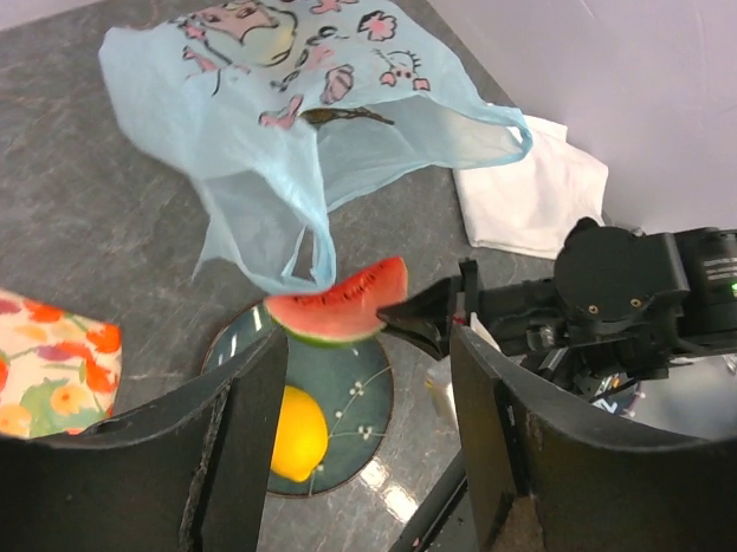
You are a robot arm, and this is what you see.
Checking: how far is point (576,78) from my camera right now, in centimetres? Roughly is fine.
77 centimetres

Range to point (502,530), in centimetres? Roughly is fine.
9 centimetres

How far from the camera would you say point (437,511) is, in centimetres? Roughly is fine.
54 centimetres

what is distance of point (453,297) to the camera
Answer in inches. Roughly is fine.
14 inches

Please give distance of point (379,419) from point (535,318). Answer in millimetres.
251 millimetres

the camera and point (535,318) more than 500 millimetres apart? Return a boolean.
false

